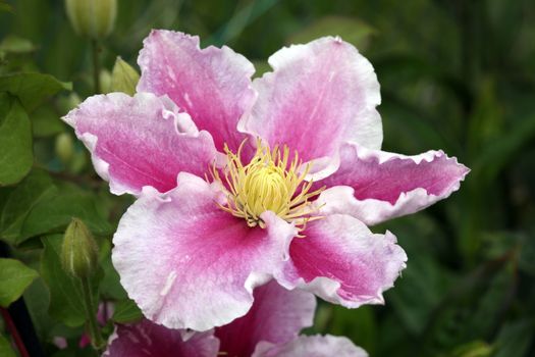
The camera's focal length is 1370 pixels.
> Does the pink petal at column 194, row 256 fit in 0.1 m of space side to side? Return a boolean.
true
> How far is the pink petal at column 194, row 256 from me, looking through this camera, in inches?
Around 18.0 in.
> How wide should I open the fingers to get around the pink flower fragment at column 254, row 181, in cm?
Just about 12.6 cm.
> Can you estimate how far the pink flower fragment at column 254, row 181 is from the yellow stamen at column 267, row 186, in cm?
I'd say 0.6 cm.
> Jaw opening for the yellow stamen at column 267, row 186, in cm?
Something like 4.1 cm.
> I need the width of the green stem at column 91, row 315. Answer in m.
I'd estimate 0.004 m.
